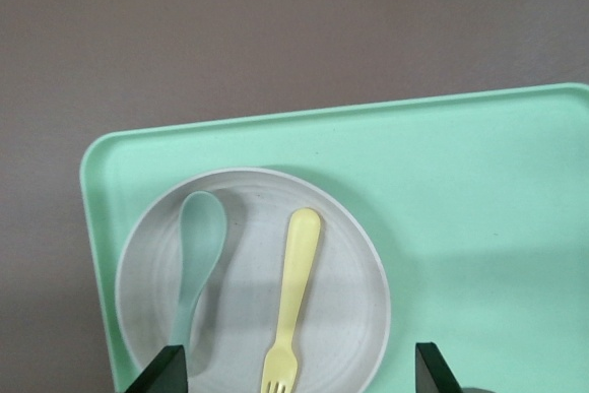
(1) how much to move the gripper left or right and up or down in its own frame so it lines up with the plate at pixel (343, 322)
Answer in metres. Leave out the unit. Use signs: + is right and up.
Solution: [0.024, -0.041]
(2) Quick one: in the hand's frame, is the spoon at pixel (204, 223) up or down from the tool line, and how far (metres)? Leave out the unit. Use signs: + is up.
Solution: 0.034
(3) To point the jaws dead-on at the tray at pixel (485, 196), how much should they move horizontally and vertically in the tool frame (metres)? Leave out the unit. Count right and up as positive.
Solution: [0.122, 0.055]
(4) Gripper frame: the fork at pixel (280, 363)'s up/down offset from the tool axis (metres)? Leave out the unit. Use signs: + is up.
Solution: -0.072
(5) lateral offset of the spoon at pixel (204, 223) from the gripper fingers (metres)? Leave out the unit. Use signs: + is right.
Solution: -0.076
